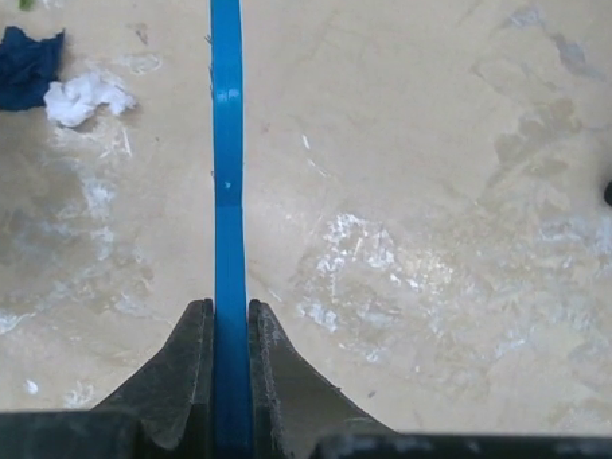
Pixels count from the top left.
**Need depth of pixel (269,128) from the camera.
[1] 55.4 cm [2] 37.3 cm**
2

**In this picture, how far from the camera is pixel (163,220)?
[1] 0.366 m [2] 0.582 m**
1

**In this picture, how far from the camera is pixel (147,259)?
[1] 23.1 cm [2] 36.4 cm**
2

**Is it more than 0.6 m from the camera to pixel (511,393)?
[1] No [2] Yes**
1

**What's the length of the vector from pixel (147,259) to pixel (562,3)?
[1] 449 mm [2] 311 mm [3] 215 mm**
2

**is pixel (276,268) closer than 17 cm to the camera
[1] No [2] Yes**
1

